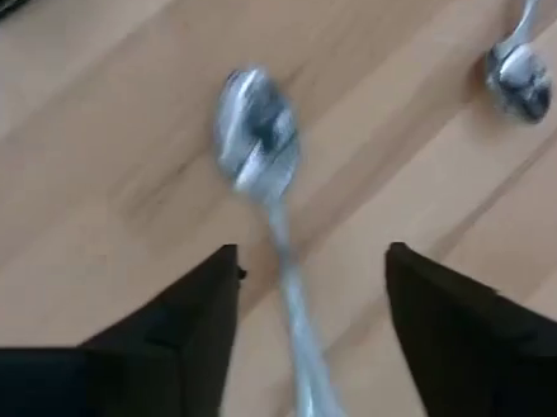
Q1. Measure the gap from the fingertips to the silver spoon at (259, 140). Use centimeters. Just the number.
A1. 9.5

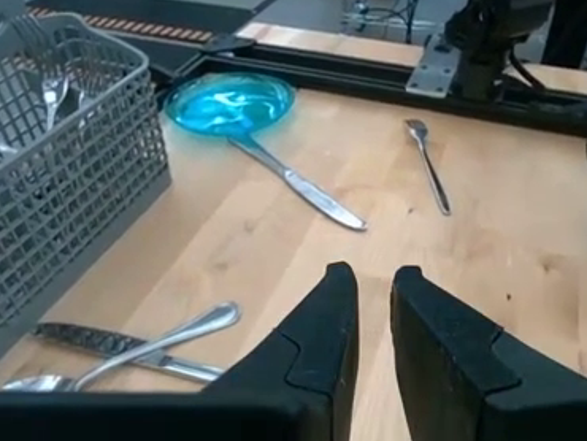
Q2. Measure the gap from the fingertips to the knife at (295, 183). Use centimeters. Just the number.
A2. 41.6

